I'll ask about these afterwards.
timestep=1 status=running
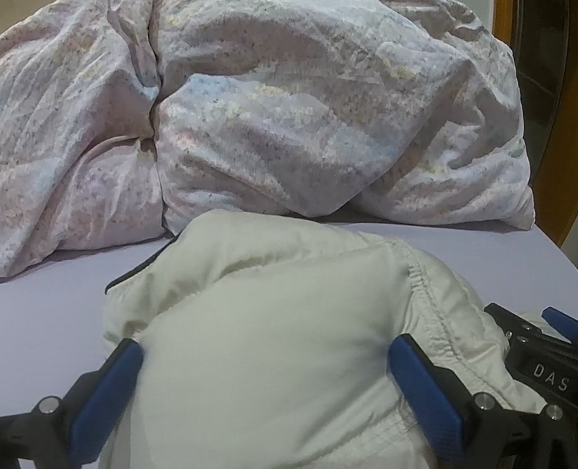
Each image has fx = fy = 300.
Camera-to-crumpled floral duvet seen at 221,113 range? 261 mm.
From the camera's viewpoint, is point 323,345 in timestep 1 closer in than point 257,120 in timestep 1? Yes.
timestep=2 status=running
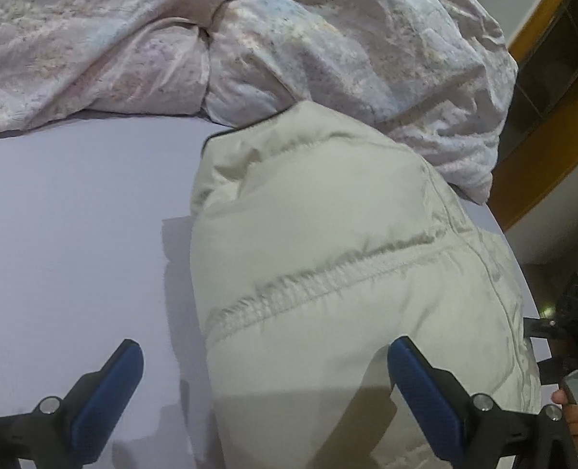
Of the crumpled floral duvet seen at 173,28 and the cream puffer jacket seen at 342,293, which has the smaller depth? The cream puffer jacket.
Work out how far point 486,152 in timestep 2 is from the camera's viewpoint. 464 mm.
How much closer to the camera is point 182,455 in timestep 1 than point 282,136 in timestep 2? 74 mm.
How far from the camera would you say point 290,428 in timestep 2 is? 95 mm.
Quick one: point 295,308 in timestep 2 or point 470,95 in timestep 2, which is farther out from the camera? Point 470,95 in timestep 2.
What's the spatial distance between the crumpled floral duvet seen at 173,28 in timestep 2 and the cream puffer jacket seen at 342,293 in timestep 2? 321 mm.
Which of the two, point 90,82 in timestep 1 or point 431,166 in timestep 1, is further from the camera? Point 431,166 in timestep 1.
